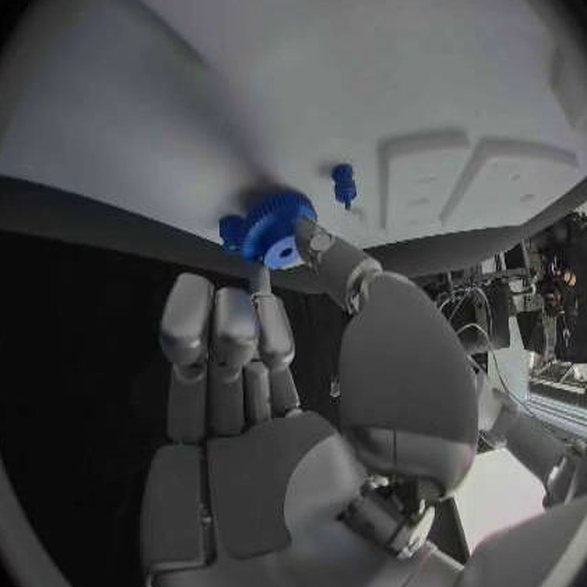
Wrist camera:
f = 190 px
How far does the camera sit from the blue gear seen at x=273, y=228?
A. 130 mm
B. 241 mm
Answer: A
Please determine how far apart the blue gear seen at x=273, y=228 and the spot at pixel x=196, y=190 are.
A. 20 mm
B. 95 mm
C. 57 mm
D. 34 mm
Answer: C
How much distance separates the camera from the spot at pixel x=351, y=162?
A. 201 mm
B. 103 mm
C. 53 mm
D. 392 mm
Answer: B
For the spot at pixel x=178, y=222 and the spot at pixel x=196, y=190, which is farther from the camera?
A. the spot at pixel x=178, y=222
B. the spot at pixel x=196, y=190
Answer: A
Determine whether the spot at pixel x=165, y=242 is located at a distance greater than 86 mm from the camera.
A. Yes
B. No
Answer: A
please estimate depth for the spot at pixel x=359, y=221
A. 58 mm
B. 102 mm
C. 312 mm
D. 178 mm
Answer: D
